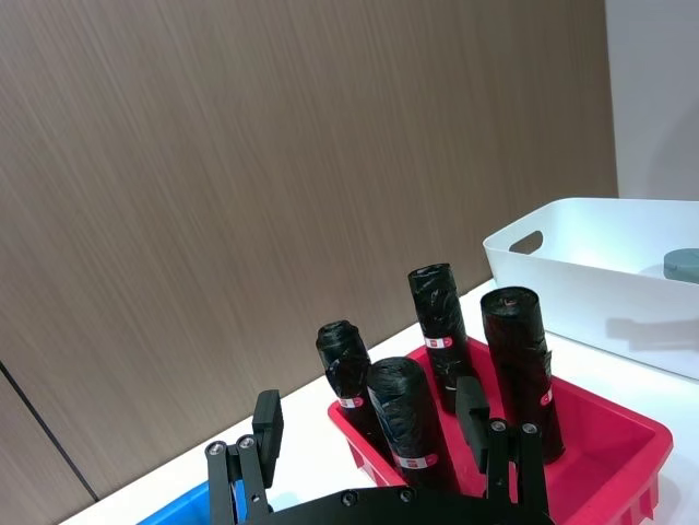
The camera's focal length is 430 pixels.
Answer this for the image: the spot at (419, 410) closer to the camera than the spot at (294, 421)?
Yes

camera to the spot at (234, 459) longer than camera to the spot at (182, 487)?
No

Which lies at a shorter distance from the camera: the spot at (284, 307) or the spot at (262, 485)?
The spot at (262, 485)

